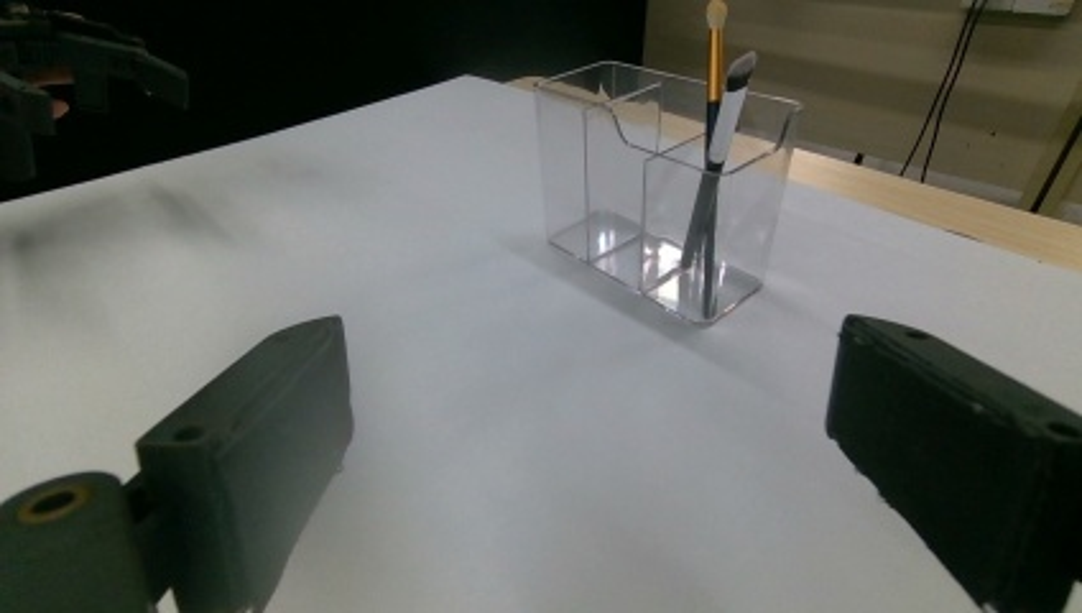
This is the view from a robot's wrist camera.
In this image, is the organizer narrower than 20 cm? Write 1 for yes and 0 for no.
1

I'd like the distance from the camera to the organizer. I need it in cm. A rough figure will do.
approximately 27 cm

